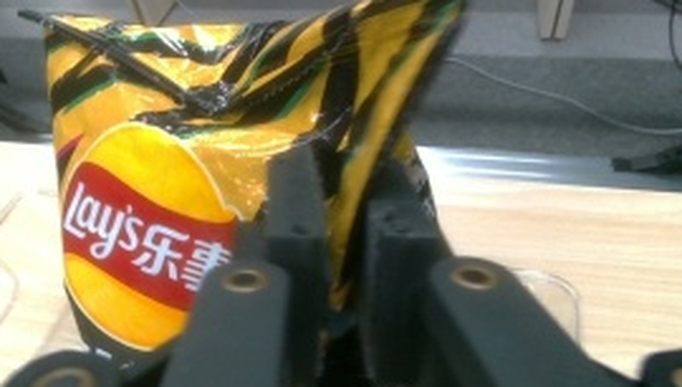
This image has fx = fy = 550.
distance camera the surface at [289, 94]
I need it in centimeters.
It's about 12.2 centimeters away.

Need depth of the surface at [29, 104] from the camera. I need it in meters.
The camera is 1.441 meters from the surface at [29, 104].

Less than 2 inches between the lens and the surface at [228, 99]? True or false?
false

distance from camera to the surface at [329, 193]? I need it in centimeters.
Estimated at 9.9 centimeters.

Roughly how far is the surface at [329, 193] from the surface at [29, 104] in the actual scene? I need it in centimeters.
~162.0 centimeters

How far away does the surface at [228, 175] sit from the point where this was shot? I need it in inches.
4.4 inches, roughly.

